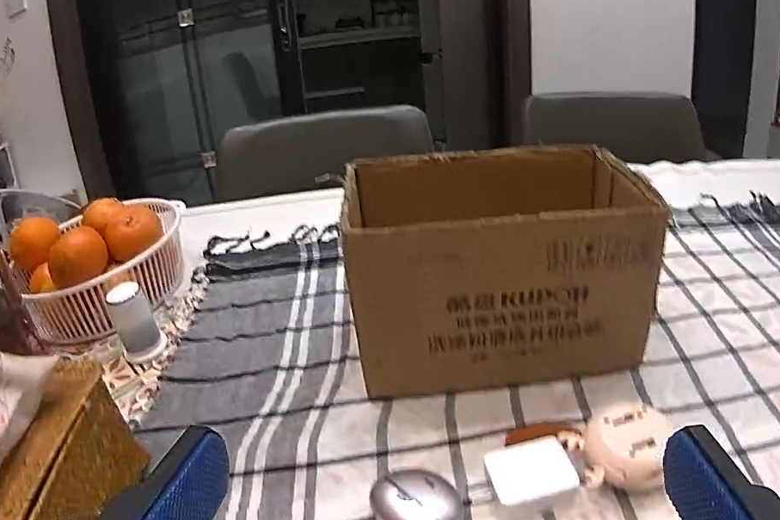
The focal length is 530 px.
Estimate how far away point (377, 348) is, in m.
0.382
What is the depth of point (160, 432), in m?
0.383
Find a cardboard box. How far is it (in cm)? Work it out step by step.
Location: (506, 267)
Edge pixels: (347, 281), (662, 253)
Span in the image = sqrt((662 - 347)^2 + (281 - 253)^2) = 316 px
Real span: about 22.4 cm
Distance = focal length * real span / span in the image = 530 * 22.4 / 316 = 37.6 cm
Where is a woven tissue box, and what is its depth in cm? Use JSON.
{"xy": [76, 454], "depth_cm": 26.1}
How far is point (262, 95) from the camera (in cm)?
159.7
